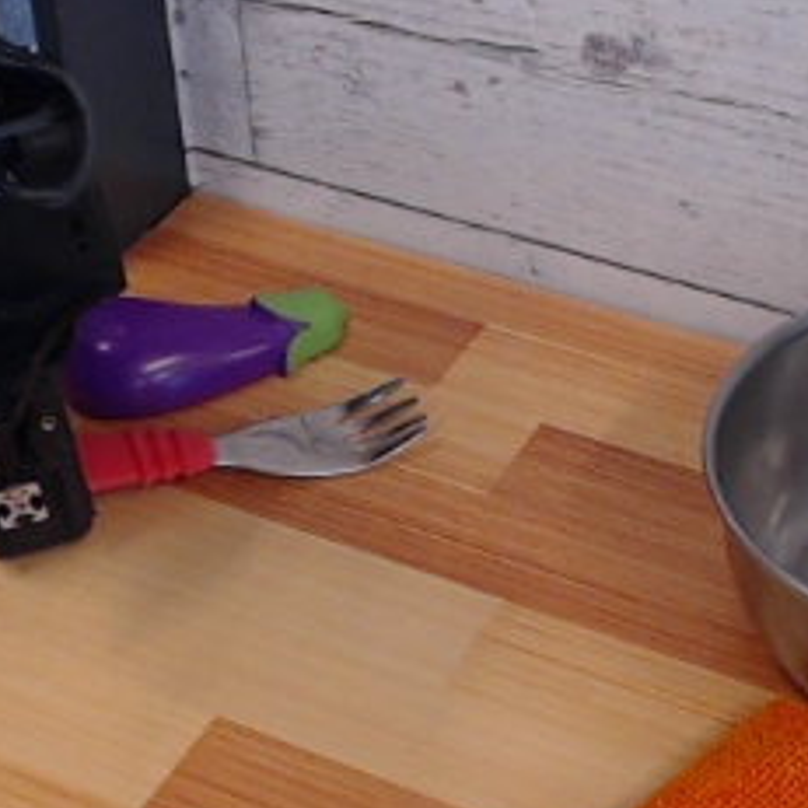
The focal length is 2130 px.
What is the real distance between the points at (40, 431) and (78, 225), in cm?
4.7
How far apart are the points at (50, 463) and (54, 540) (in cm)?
3.3
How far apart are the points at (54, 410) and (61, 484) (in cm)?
2.2
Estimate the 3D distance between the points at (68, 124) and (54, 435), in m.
0.070
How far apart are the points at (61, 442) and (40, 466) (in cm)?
0.8
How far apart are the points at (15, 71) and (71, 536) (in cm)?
11.1
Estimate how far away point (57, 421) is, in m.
0.466
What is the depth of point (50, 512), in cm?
49.5
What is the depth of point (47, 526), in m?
0.497
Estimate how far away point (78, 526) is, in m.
0.494
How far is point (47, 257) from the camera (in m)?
0.453
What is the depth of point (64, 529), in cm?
50.0
